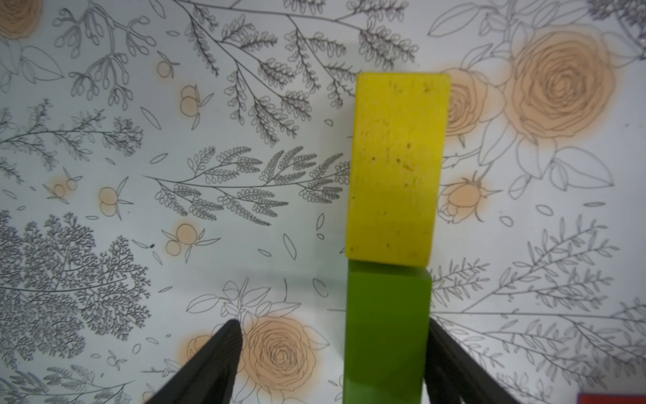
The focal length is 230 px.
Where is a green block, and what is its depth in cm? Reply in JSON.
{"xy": [386, 332], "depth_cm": 8.2}
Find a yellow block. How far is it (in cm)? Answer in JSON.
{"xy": [396, 167], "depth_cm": 7.5}
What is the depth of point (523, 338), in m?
0.106
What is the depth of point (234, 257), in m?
0.118
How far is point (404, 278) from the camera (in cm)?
7.8
